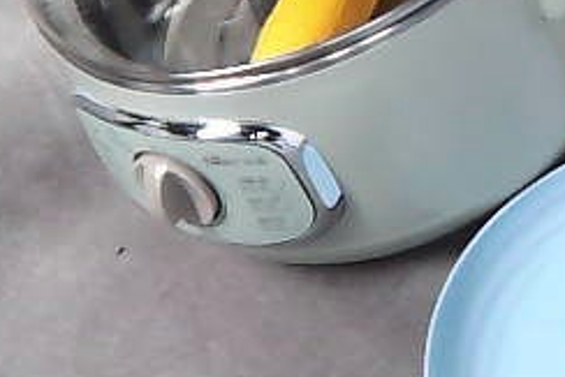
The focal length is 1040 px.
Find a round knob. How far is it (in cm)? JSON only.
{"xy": [179, 195], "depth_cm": 41.0}
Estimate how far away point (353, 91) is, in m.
0.36
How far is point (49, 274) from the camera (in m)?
0.54
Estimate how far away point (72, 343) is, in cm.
50.6
